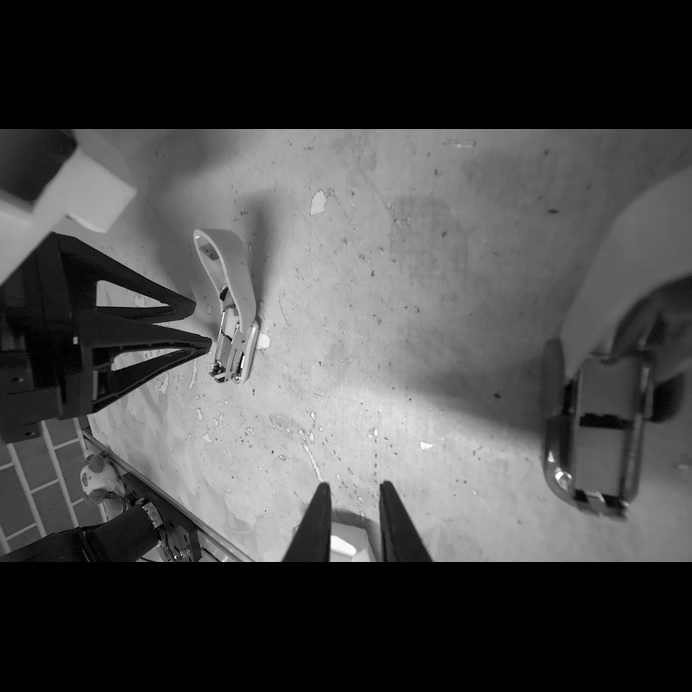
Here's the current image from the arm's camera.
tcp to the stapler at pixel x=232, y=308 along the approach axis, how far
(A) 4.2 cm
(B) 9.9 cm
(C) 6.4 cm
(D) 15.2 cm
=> (B) 9.9 cm
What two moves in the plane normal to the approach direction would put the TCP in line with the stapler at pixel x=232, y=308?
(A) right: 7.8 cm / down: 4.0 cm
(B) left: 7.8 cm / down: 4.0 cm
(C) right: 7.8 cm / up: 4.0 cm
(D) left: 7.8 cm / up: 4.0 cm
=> (D) left: 7.8 cm / up: 4.0 cm
